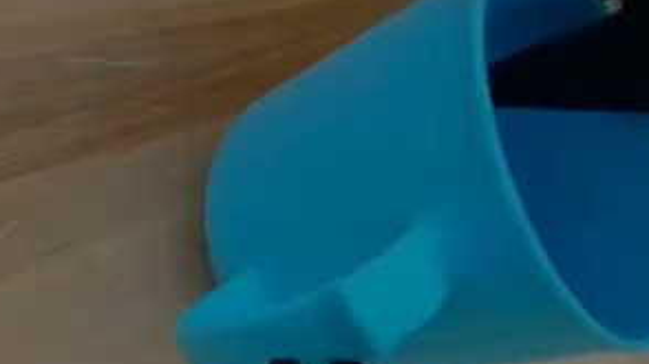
- depth from camera for the surface at [643, 9]
- Maybe 16.0 cm.
- Is it the surface at [499, 292] or the surface at [115, 170] that's farther from the camera?
- I think the surface at [115, 170].
- Is the surface at [299, 230] further away from the camera than the surface at [235, 109]? Return a boolean.
- False
